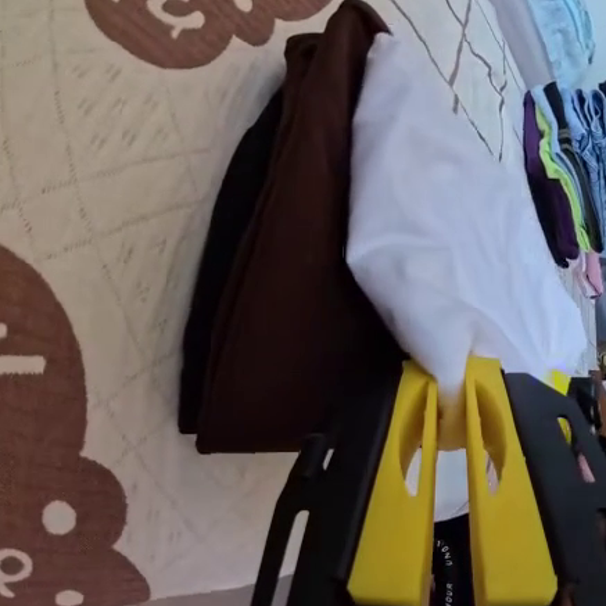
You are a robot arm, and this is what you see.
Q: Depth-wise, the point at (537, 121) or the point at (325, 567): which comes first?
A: point at (325, 567)
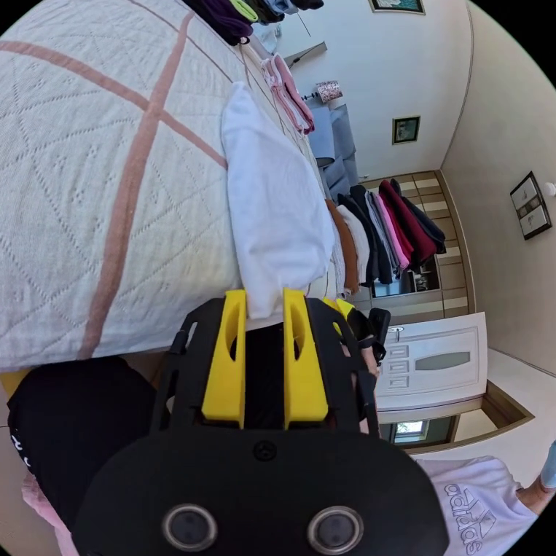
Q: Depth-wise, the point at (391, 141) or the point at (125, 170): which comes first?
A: point at (125, 170)
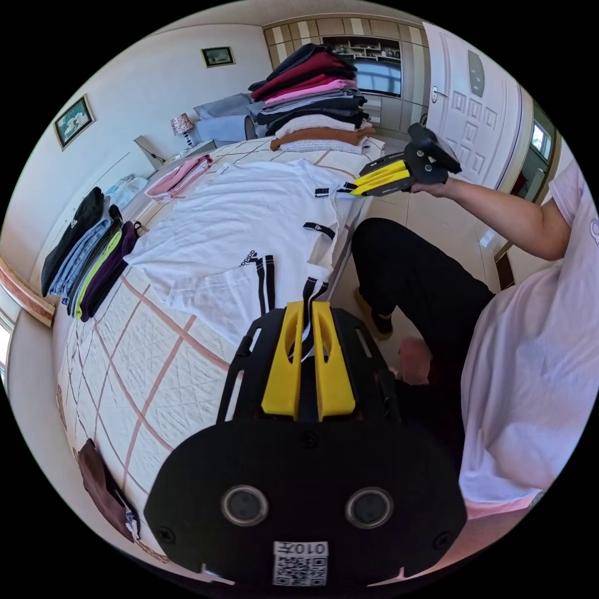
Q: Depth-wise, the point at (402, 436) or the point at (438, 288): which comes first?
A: point at (402, 436)
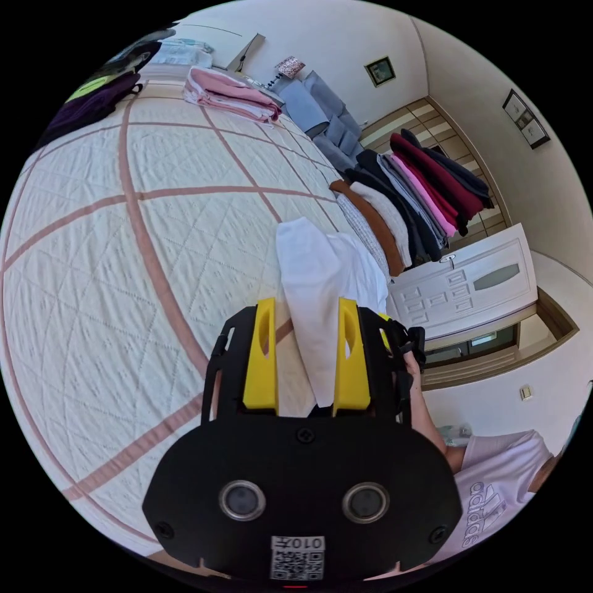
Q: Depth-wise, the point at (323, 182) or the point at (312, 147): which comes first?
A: point at (323, 182)
